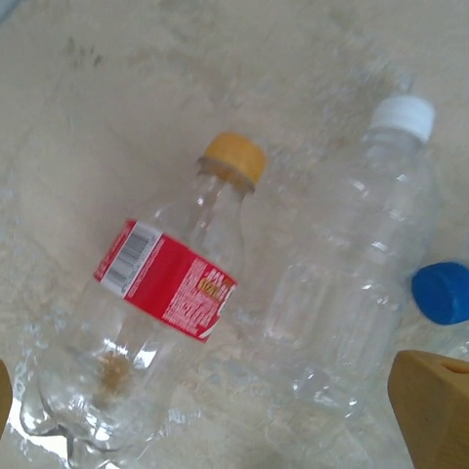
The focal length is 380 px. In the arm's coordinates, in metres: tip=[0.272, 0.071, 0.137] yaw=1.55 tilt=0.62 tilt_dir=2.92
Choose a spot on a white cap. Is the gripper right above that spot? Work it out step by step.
White cap: pixel (407, 112)
Going straight down, the gripper lands at: (173, 338)
Gap right in the picture ~ 0.123 m
Gap up in the picture ~ 0.112 m
Picture right, in the arm's axes = (cos(yaw), sin(yaw)) = (cos(1.55), sin(1.55)) = (0.021, 1.000)
Picture up, in the arm's axes = (-sin(yaw), cos(yaw)) = (-1.000, 0.021)
Move = gap right * picture right + gap up * picture up = 0.123 * (0.021, 1.000) + 0.112 * (-1.000, 0.021) = (-0.109, 0.125) m
New position = tip + move = (0.272, 0.071) + (-0.109, 0.125) = (0.163, 0.196) m
Length of the move = sqrt((-0.109)**2 + 0.125**2) = 0.166 m
Lined up (within 0.02 m)? 0.166 >= 0.02, so no
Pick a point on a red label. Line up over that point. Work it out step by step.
Red label: pixel (149, 269)
Going straight down, the gripper lands at: (173, 338)
Gap right in the picture ~ -0.011 m
Gap up in the picture ~ 0.028 m
Picture right, in the arm's axes = (cos(yaw), sin(yaw)) = (cos(1.55), sin(1.55)) = (0.021, 1.000)
Picture up, in the arm's axes = (-sin(yaw), cos(yaw)) = (-1.000, 0.021)
Move = gap right * picture right + gap up * picture up = -0.011 * (0.021, 1.000) + 0.028 * (-1.000, 0.021) = (-0.028, -0.010) m
New position = tip + move = (0.272, 0.071) + (-0.028, -0.010) = (0.244, 0.061) m
Length of the move = sqrt((-0.028)**2 + (-0.010)**2) = 0.030 m
Lined up before the move (within 0.02 m)? 0.030 >= 0.02, so no
